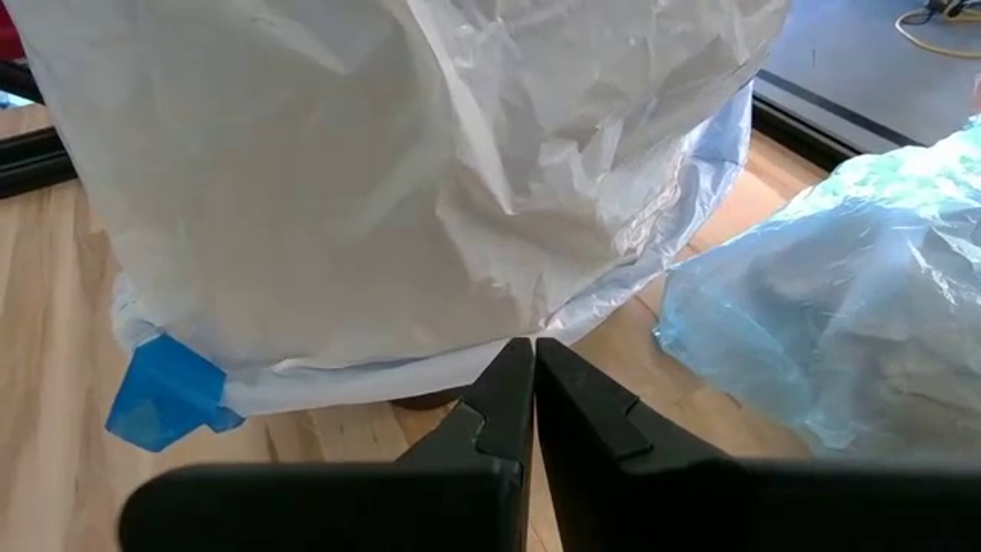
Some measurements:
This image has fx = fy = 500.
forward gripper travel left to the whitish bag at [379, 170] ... 4.4 centimetres
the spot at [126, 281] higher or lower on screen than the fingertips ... higher
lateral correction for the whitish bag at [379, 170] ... left
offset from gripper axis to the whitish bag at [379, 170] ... left by 4.2 centimetres and up by 3.5 centimetres
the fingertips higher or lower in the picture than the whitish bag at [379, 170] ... lower
